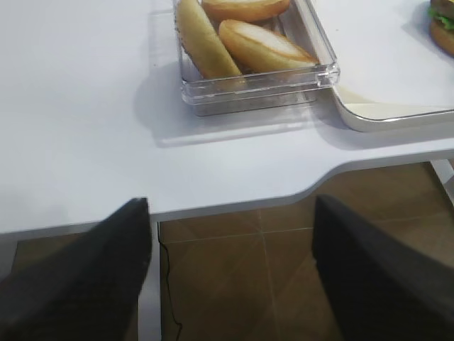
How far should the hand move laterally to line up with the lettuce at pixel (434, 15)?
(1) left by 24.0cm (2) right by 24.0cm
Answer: (2)
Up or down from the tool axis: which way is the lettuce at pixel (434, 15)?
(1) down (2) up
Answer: (2)
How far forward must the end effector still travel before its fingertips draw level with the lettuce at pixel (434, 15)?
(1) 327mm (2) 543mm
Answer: (1)
